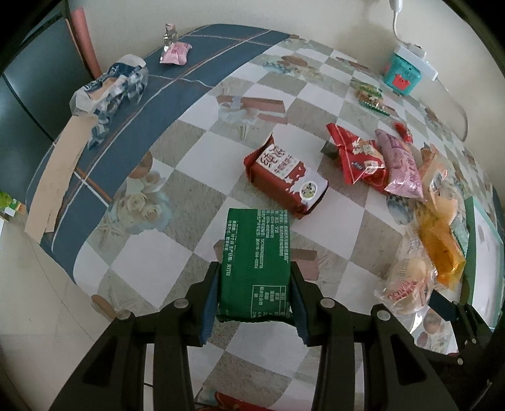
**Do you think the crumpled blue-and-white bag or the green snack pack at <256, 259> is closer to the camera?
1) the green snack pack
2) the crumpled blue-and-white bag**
1

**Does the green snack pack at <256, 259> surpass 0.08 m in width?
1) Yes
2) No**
2

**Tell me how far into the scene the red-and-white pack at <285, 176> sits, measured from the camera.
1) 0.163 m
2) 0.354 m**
1

